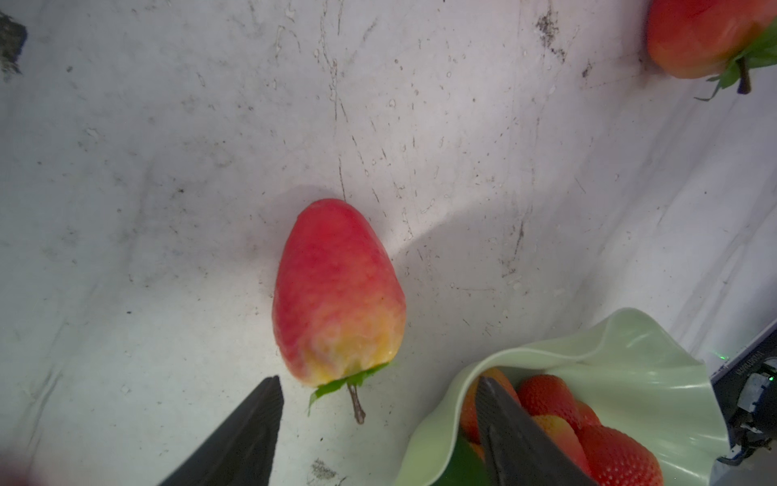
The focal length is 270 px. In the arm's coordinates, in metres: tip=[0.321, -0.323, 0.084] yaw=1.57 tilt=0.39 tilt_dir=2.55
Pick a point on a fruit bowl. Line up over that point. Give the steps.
Fruit bowl: at (648, 383)
Where the gripper would land: (370, 369)
Gap right in the picture ≈ 0.168 m
Gap up in the picture ≈ -0.037 m
Picture right, in the arm's axes = (cos(yaw), sin(yaw)) = (cos(1.57), sin(1.57)) = (0.001, 1.000)
Picture up, in the arm's axes = (-sin(yaw), cos(yaw)) = (-1.000, 0.001)
Move = gap right × picture right + gap up × picture up = 0.168 × (0.001, 1.000) + (-0.037) × (-1.000, 0.001) = (0.037, 0.168) m
New position = tip + move = (0.321, -0.323) + (0.037, 0.168) = (0.358, -0.155) m
Distance to move = √(0.037² + 0.168²) = 0.172 m
Lined up already (within 0.02 m)? 0.172 ≥ 0.02, so no
